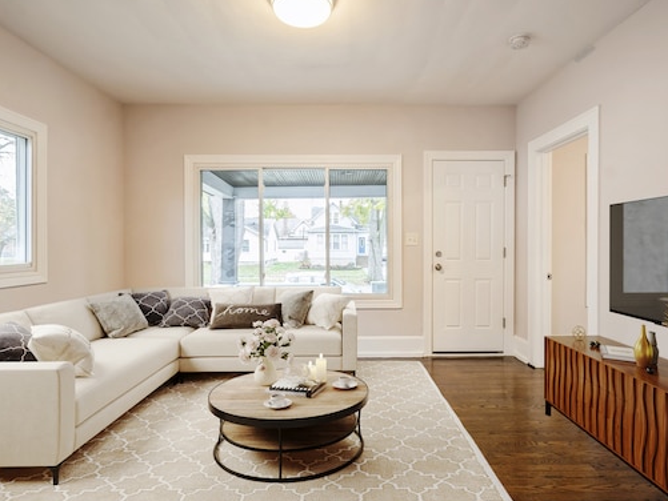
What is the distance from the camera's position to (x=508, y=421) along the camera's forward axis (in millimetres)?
2924

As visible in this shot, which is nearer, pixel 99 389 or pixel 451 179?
pixel 99 389

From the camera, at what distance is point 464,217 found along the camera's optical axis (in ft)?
15.6

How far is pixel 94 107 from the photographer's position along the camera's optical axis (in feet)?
13.9

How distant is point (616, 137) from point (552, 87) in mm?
1145

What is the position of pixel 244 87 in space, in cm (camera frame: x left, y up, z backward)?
(87, 160, -420)

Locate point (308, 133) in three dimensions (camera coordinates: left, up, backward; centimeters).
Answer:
(28, 130, -475)

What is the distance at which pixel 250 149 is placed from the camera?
477 cm

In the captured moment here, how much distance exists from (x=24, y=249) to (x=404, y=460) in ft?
10.7

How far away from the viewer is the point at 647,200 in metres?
2.54

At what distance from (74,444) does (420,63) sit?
3641 millimetres

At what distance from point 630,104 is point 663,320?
1.47 meters

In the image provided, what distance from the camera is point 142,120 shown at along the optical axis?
4.77 meters

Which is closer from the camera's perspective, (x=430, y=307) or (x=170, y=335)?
(x=170, y=335)

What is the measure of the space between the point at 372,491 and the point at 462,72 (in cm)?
345

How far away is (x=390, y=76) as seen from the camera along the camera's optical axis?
3.92m

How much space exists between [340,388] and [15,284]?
2569 millimetres

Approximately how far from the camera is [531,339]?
4297 mm

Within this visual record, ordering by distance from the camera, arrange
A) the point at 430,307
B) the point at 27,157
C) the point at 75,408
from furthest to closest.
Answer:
1. the point at 430,307
2. the point at 27,157
3. the point at 75,408

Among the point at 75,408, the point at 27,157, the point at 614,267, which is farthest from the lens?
the point at 27,157

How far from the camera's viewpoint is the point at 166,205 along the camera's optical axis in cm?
478

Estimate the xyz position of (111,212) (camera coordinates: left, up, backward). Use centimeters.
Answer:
(236, 40, -455)
